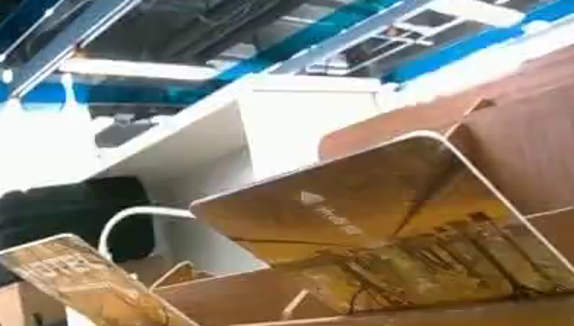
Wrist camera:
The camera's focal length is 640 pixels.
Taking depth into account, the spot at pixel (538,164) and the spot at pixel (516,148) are 1.0 cm apart.
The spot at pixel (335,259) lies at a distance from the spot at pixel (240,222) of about 2.0 cm.
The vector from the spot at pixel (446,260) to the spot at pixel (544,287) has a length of 1.7 cm.
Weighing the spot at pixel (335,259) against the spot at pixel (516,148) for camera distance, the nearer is the spot at pixel (335,259).
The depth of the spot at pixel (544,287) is 11.4 cm.
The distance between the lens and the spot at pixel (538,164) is 24.8 cm.
